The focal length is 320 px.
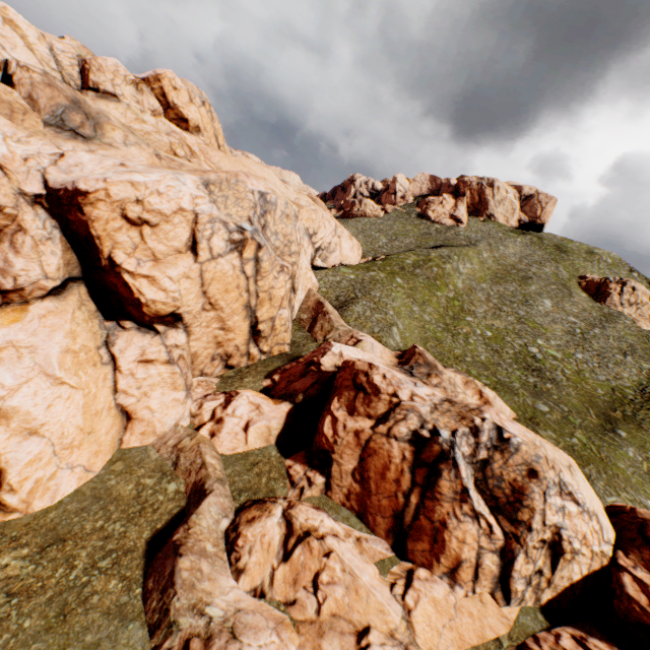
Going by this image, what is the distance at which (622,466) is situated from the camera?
26.6 metres

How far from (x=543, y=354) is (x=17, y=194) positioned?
52.8 meters

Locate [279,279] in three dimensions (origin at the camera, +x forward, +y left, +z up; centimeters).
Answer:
(2836, 394, 394)

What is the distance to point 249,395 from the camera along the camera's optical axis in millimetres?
23734

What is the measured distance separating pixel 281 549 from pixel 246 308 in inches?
668

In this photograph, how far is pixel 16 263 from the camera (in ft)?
56.3

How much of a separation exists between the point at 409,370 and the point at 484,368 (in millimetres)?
13119

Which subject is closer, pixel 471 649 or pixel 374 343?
pixel 471 649

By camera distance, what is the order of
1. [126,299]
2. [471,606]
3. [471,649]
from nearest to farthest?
[471,649] → [471,606] → [126,299]

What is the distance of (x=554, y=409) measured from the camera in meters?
32.4

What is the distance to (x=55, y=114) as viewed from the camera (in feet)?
79.8

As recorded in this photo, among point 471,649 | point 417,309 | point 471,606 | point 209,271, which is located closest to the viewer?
point 471,649

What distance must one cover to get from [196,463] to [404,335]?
26916 millimetres

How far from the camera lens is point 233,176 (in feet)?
84.7

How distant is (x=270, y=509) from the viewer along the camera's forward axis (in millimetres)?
16500

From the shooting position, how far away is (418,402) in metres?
20.8

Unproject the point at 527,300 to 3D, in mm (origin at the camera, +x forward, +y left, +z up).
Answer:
(55438, -34562, 4244)

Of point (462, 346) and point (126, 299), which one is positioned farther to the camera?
point (462, 346)

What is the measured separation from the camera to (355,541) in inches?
650

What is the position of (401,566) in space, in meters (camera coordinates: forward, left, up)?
(16.08, -3.79, -11.93)

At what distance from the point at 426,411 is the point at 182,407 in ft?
51.5

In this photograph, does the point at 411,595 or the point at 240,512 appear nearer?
the point at 411,595

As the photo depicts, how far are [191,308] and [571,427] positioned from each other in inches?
1363
